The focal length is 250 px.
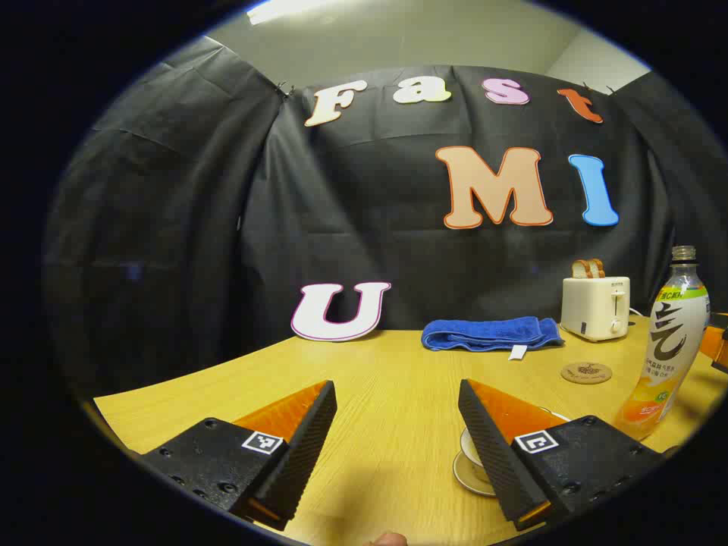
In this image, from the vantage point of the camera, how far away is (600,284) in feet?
1.20

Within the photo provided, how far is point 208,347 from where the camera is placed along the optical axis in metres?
0.63

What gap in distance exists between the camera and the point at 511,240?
0.67m

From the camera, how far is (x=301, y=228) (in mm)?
944

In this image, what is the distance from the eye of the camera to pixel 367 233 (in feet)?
2.90

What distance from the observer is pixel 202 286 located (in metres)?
0.65

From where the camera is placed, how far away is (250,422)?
85 mm

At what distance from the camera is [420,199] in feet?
2.56

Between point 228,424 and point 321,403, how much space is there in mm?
54

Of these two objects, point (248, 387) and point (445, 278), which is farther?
point (445, 278)

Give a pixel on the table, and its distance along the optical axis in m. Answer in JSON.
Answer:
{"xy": [383, 378], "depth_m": 0.377}

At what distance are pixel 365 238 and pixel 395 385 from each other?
648 millimetres

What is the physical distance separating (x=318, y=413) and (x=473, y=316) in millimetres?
769

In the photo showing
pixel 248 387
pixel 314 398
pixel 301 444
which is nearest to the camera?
pixel 301 444

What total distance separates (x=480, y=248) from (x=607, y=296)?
1.454 feet

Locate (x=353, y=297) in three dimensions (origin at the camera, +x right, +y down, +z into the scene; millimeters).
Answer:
(-42, 103, 894)

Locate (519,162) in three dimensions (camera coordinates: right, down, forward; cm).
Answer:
(51.7, -44.2, 62.7)

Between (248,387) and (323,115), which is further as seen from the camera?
(323,115)
